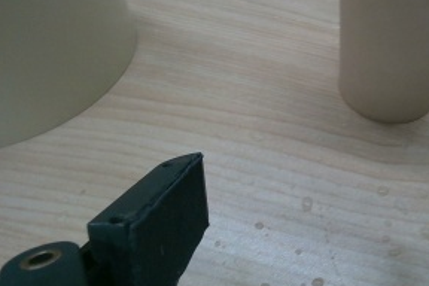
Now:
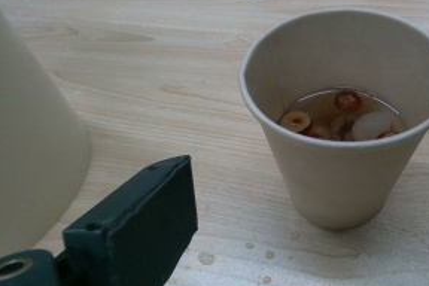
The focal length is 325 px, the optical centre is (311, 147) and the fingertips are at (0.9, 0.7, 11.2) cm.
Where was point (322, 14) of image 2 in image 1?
out of view
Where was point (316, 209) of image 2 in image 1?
[372, 89]
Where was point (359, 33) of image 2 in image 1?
out of view
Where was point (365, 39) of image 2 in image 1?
out of view
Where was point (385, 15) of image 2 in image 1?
out of view
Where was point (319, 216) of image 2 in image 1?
[372, 102]
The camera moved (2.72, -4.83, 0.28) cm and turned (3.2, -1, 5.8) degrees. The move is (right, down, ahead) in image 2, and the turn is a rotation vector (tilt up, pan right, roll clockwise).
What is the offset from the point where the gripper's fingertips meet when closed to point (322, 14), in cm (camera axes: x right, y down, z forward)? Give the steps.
Match in image 1: out of view, so can't triangulate
Depth ≈ 13.6 cm
Right of the camera = (x − centre x) × depth / focal length = (322 − 311) × 13.6 / 325 = 0.5 cm
Down from the camera = (y − centre y) × depth / focal length = (14 − 147) × 13.6 / 325 = -5.6 cm
From the fingertips = (right, down, depth) − fingertips = (0.5, -5.6, 13.6) − (0.9, 0.7, 11.2) = (-0.4, -6.3, 2.4) cm
Between the fingers? no
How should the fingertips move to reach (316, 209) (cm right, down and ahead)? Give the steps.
Match in image 1: (372, 89)
Lens distortion: small
With the camera's turn undone = (372, 89) rotated by (-3.2, 1, -5.8) degrees = (372, 101)
Disparity in y = 101 − 209 = -108 px
Pixels from centre = 101 − 147 = -46 px
Depth = (focal length × move down − pixels from centre × move ahead) / disparity = (325 × (-4.83) − (-46) × 0.28) / (-108) = (-1569.75 − (-12.88)) / (-108) = -1556.87 / (-108) = 14.4 cm
Right of the camera = (x − centre x) × depth / focal length = (316 − 311) × 14.4 / 325 = 0.2 cm
Down from the camera = (y − centre y) × depth / focal length = (209 − 147) × 14.4 / 325 = 2.7 cm
From the fingertips = (right, down, depth) − fingertips = (0.2, 2.7, 14.4) − (0.9, 0.7, 11.2) = (-0.7, 2.0, 3.2) cm
Between the fingers? no
